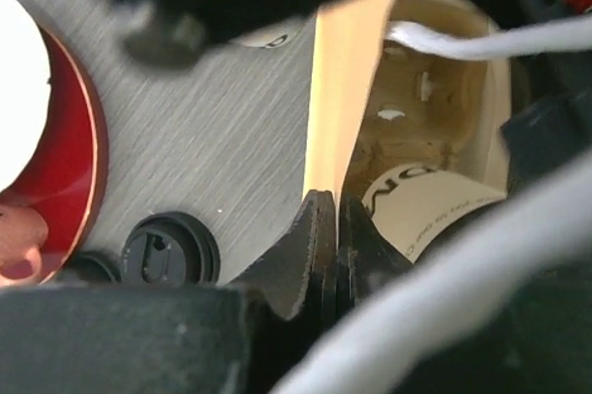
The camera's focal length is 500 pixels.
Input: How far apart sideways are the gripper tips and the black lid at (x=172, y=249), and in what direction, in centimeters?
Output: left: 14.1 centimeters
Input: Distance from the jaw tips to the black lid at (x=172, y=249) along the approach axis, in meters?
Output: 0.116 meters
